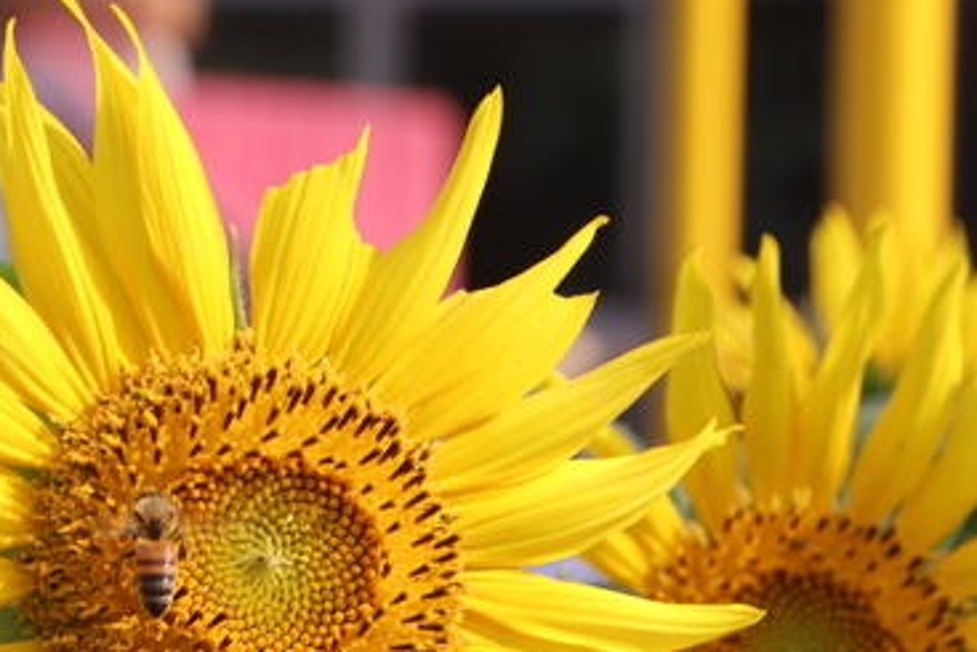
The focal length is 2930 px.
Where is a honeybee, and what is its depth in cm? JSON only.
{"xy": [155, 546], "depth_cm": 30.8}
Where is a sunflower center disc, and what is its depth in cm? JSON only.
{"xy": [248, 573], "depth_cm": 32.8}
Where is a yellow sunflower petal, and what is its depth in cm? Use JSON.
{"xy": [155, 206], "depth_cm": 30.8}
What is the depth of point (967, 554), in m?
0.349
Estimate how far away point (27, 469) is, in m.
0.317
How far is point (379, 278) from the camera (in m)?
0.315
